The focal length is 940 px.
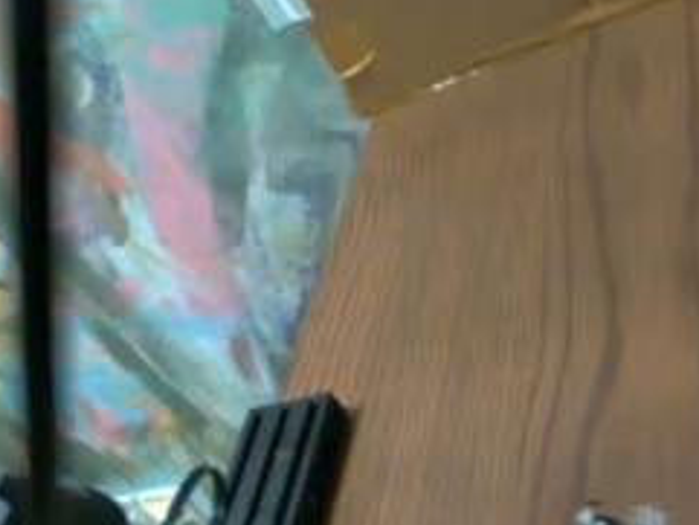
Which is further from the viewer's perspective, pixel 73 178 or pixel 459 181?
pixel 73 178

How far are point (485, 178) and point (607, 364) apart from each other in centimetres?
21.4

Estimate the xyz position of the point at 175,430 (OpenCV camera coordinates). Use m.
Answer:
(-0.234, 0.225, 1.236)

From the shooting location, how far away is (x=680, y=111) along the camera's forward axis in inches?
24.16

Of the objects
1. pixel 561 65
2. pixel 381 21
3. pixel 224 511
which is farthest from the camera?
pixel 381 21

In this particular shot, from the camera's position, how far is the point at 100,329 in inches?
45.31

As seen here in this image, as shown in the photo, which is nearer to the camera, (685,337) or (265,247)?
(685,337)

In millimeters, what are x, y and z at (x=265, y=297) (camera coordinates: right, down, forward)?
(-96, 39, 1042)

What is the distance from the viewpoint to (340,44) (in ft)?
2.682

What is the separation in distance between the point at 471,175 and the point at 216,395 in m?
0.592

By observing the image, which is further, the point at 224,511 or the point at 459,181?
the point at 459,181

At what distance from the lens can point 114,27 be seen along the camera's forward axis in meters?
0.860

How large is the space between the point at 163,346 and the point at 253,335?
0.131 m

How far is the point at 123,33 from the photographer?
864 millimetres

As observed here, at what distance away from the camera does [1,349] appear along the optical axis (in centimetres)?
120.4

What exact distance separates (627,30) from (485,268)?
239 millimetres

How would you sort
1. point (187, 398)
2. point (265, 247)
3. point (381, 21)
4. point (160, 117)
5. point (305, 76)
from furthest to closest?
point (187, 398) → point (265, 247) → point (160, 117) → point (305, 76) → point (381, 21)

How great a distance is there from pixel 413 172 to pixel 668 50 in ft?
0.622

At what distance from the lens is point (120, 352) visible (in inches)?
46.06

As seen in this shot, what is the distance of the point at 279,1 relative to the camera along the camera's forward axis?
0.805m

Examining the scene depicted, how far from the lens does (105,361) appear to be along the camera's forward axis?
3.889 ft

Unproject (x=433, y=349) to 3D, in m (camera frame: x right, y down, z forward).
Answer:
(0.047, 0.051, 0.564)

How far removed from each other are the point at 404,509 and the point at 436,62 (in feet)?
1.434
